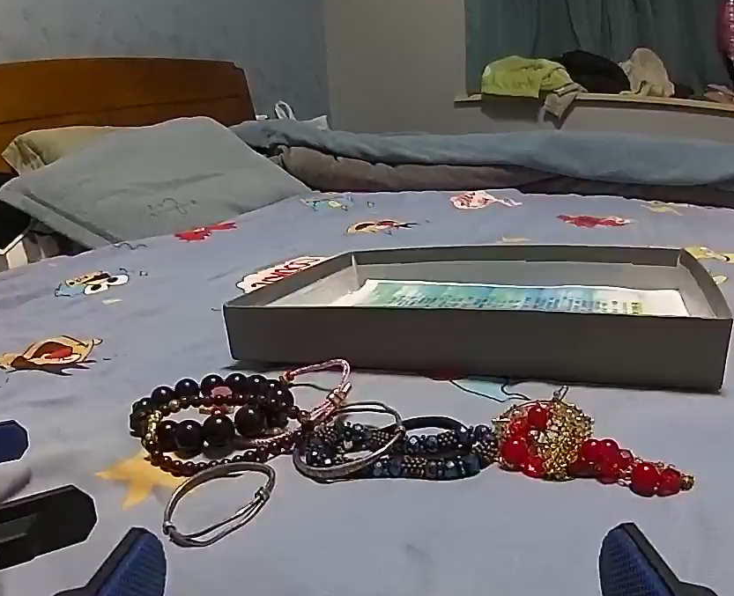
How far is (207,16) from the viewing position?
183.3cm

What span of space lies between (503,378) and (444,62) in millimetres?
2391

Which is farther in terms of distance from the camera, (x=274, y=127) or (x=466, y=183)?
(x=274, y=127)

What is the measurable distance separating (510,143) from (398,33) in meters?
1.477

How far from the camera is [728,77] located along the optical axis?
2199 mm

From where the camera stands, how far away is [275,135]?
60.65 inches

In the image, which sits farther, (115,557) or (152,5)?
(152,5)

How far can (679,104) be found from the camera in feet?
6.391

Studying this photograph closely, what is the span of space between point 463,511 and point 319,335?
0.161m

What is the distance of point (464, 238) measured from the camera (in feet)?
2.383

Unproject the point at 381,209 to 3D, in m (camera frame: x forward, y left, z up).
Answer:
(1.014, -0.026, 0.167)

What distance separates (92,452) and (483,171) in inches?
45.77

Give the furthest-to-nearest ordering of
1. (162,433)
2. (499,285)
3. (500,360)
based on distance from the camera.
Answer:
(499,285) > (500,360) > (162,433)

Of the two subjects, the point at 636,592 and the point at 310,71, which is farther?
the point at 310,71

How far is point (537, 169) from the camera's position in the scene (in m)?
1.202

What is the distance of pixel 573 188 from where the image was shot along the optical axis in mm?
1178

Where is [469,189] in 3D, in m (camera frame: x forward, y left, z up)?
(1.273, -0.242, 0.264)

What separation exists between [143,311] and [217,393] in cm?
27.9

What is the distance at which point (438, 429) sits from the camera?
220 mm

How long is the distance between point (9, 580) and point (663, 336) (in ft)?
0.966

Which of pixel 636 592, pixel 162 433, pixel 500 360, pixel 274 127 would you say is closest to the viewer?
pixel 636 592

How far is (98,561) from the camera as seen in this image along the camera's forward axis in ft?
0.523

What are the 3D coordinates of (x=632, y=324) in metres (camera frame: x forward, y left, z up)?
(0.230, -0.122, -0.009)
